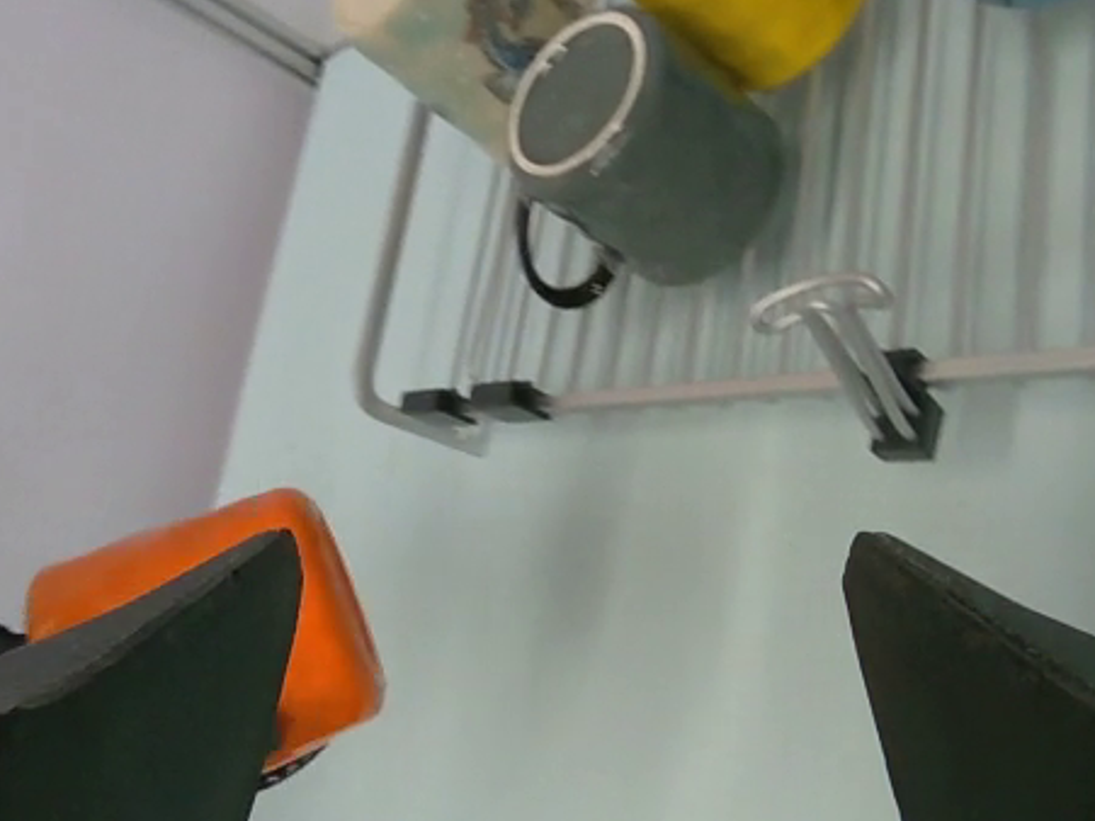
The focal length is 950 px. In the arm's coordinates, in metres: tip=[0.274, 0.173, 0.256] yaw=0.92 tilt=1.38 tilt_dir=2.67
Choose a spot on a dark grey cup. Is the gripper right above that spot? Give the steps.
Dark grey cup: pixel (630, 137)
Where the gripper would land: (1071, 694)
Offset right in the image ≈ -0.075 m
Offset up in the image ≈ 0.199 m
Image right, in the arm's axes = (cos(yaw), sin(yaw)) = (cos(0.92), sin(0.92)) = (0.606, 0.796)
Image up, in the arm's axes = (-sin(yaw), cos(yaw)) = (-0.796, 0.606)
Move = offset right × image right + offset up × image up = -0.075 × (0.606, 0.796) + 0.199 × (-0.796, 0.606) = (-0.204, 0.061) m
New position = tip + move = (0.274, 0.173) + (-0.204, 0.061) = (0.070, 0.234) m
Distance to move = √((-0.204)² + 0.061²) = 0.213 m
Lined up (within 0.02 m)? 0.213 ≥ 0.02, so no
